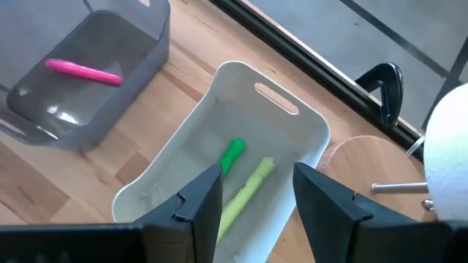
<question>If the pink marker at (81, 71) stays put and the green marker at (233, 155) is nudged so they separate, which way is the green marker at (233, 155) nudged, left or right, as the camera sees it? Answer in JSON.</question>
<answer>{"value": "right"}</answer>
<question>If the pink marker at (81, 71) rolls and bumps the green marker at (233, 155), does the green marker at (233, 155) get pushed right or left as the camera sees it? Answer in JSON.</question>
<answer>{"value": "right"}</answer>
